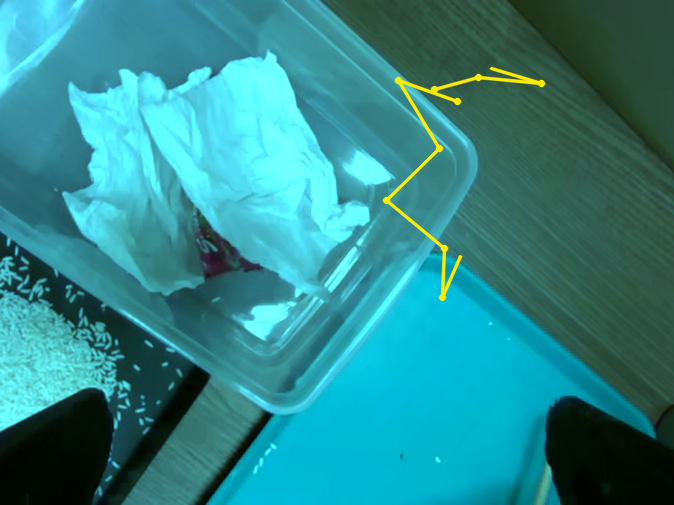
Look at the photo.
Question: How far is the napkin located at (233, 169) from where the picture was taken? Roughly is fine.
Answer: Approximately 12 inches.

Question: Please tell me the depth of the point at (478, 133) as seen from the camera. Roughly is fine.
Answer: Approximately 15 inches.

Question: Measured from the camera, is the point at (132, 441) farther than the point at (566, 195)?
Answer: no

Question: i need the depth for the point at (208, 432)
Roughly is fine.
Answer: It's 13 inches away.

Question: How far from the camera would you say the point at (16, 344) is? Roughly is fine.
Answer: Looks like 12 inches.

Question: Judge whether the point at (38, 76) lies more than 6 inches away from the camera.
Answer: yes

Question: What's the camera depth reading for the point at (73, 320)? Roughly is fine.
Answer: Around 12 inches.

